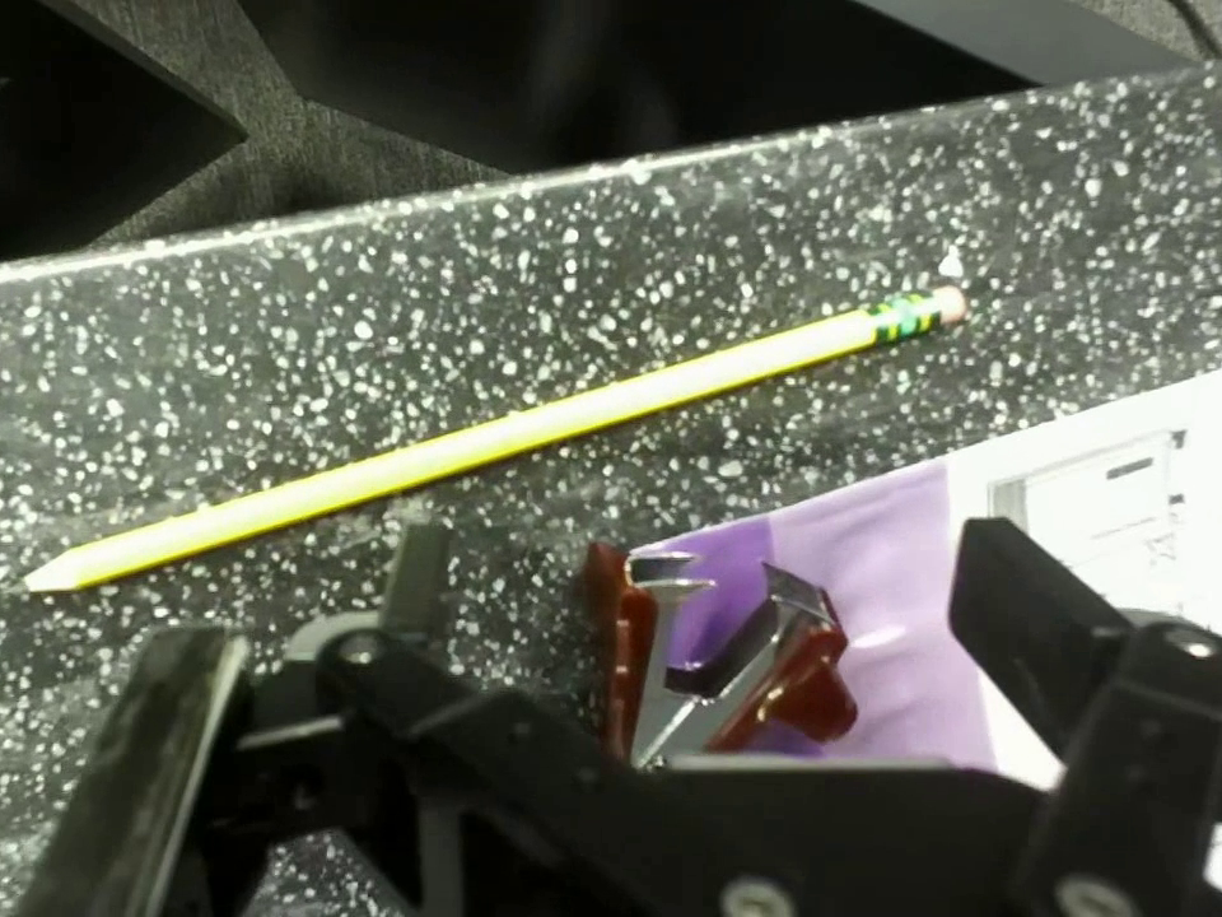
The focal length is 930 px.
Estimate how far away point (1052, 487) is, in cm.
20.7
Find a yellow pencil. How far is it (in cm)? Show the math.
Location: (489, 438)
Edges: (25, 584), (964, 298)
Size in pixels = √((964 − 25)² + (584 − 298)²) = 982 px
Actual size ≈ 19.1 cm
Depth = focal length × actual size / size in pixels = 930 × 19.1 / 982 = 18.1 cm
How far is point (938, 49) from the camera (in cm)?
21.8
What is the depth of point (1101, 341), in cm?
20.1
